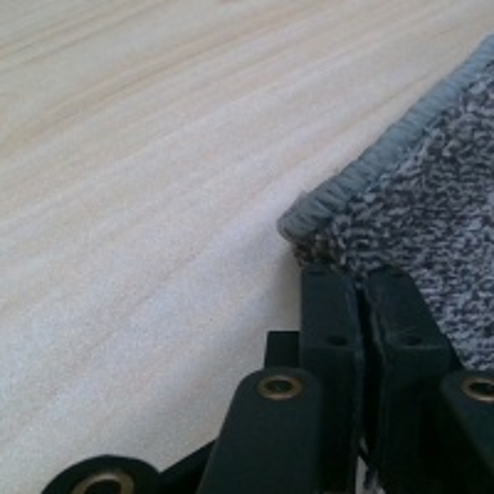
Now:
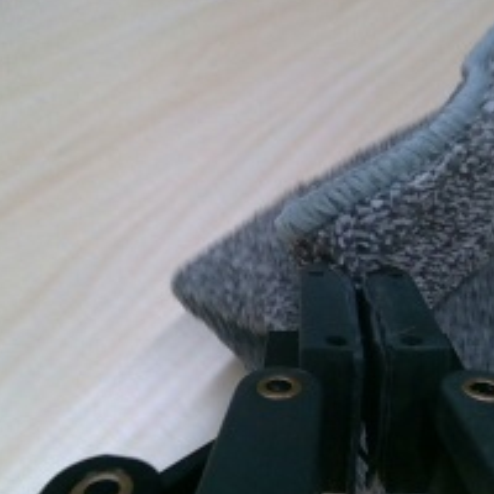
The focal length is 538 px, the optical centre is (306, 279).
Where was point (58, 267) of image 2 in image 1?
[231, 195]
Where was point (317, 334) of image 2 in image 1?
on the gripper
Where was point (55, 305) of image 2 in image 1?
[229, 261]
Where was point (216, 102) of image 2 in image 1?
out of view
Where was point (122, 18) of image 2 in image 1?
out of view
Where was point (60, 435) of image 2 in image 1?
out of view
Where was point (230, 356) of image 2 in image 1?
out of view
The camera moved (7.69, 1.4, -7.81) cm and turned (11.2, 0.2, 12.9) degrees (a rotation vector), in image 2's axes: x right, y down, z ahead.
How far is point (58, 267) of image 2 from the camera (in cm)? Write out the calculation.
Same point in image 1: (231, 195)
Lens distortion: small
With the camera's turn undone = (231, 195) rotated by (-11.2, -0.2, -12.9) degrees = (225, 319)
Disparity in x = 225 - 58 = 167 px
Pixels from centre = 225 - 306 = -81 px
Depth = (focal length × move right - pixels from centre × move ahead) / disparity = (538 × 7.69 - (-81) × (-7.81)) / 167 = (4137.22 - 632.61) / 167 = 3504.61 / 167 = 21.0 cm
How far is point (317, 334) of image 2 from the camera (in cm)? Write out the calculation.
Same point in image 1: it moves with the camera, so can't triangulate
Depth ≈ 7.1 cm
